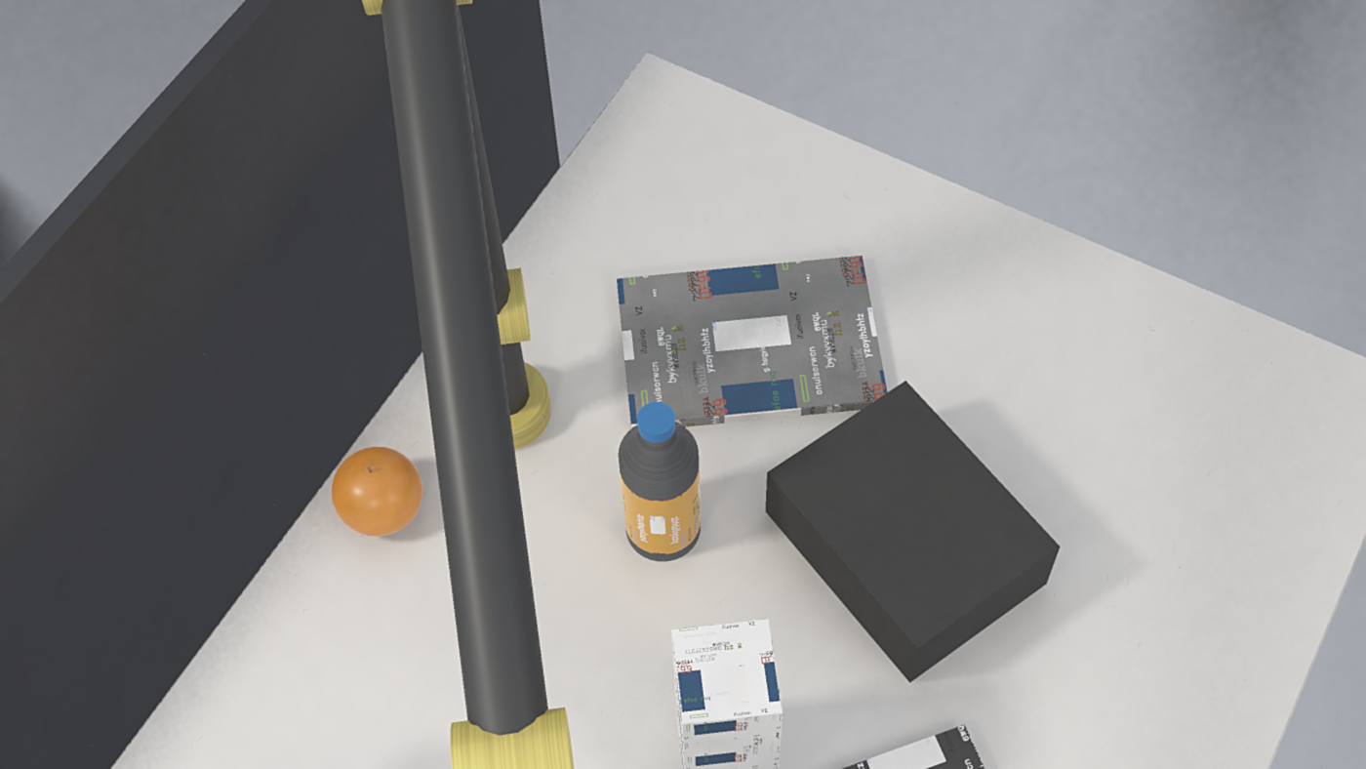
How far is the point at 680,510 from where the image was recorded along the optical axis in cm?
151.3

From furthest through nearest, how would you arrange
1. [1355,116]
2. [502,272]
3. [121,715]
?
[1355,116] > [121,715] > [502,272]

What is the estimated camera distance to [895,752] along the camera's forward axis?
4.859ft

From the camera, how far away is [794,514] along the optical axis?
154.4 cm

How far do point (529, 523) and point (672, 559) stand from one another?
0.434 feet

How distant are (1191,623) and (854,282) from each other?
43.8 cm

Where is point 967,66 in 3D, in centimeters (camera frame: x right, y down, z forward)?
(48.2, -53.9, 308.7)

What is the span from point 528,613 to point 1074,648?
63.8cm

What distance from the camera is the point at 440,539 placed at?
160.2 cm

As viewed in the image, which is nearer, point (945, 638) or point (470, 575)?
point (470, 575)

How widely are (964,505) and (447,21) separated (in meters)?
0.639

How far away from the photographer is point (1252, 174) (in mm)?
2959

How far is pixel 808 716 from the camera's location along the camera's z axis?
1.512 meters

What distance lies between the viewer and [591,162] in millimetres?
1813

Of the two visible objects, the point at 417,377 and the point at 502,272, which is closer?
the point at 502,272

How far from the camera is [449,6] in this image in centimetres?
113.6

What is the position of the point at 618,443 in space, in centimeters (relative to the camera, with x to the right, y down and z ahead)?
(-5.9, 5.3, 164.8)

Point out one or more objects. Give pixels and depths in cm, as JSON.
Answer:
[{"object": "book", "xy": [751, 342], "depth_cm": 168.6}]
